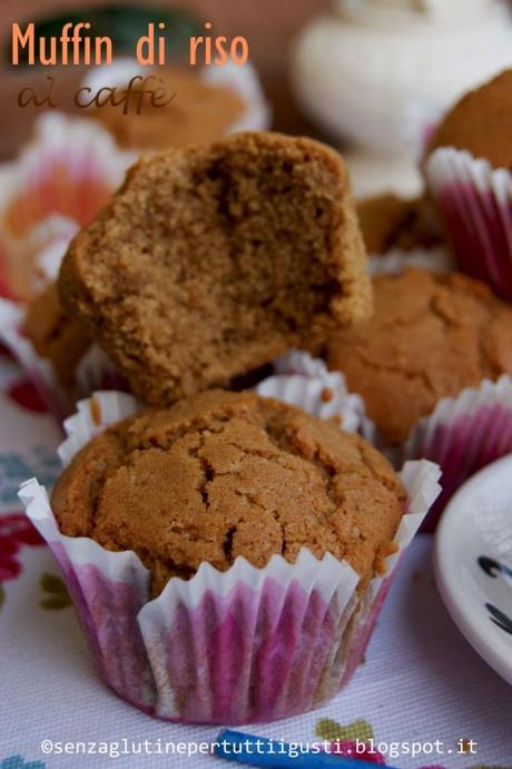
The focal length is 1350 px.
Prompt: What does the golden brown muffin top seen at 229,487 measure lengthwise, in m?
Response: Approx. 0.063m.

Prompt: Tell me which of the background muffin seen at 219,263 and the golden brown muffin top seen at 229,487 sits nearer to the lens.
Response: The golden brown muffin top.

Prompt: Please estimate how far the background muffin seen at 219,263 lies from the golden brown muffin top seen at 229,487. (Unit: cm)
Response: Approx. 5.9cm.

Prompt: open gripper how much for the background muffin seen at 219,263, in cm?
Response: Approx. 6.0cm.

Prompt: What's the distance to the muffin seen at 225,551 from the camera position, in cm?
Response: Approx. 23.5cm.

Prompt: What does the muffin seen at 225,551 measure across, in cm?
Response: Approx. 6.6cm.

